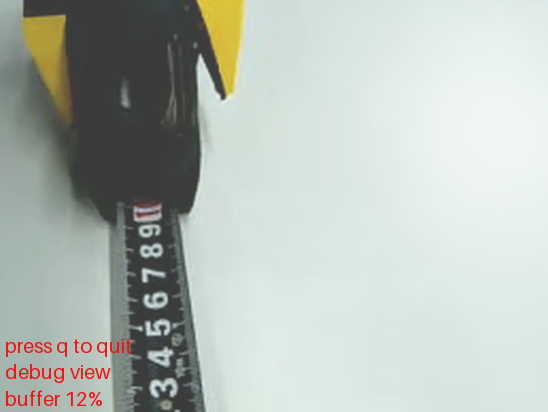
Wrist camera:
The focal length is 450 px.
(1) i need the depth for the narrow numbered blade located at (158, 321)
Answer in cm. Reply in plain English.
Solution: Its depth is about 13.6 cm.
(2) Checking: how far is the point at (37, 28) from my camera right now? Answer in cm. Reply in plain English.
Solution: Its depth is about 16.2 cm.
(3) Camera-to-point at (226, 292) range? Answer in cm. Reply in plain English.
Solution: Depth: 15.6 cm.
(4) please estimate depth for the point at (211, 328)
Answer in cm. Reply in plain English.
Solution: I'd estimate 14.6 cm.
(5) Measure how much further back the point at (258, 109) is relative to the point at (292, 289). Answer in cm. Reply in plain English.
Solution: It's 6.7 cm farther away.
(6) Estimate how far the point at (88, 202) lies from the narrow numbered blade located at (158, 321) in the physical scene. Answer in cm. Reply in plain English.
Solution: ~7.1 cm
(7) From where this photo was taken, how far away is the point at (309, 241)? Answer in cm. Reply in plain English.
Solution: The point at (309, 241) sits about 17.5 cm away.
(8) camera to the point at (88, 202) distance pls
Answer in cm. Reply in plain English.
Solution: It's 17.9 cm away.
